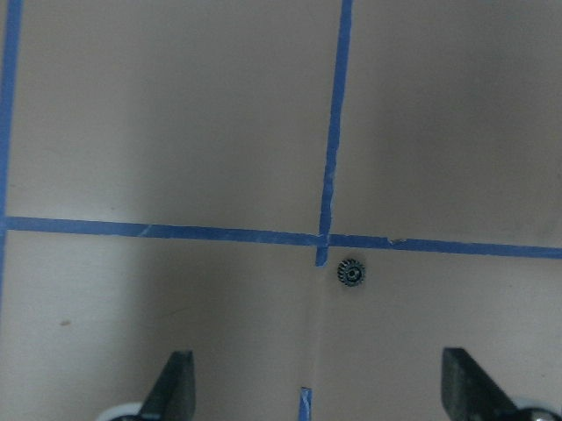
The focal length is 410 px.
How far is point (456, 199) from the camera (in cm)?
34.7
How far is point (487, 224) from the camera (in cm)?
35.3
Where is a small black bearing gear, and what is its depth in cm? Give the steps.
Position in the image: (349, 269)
Opposite edges: (337, 272), (364, 272)
Apparent span = 364 - 337 = 27 px
True span ~ 2.3 cm
Depth = focal length * true span / apparent span = 410 * 2.3 / 27 = 34.9 cm
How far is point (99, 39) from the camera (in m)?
0.30
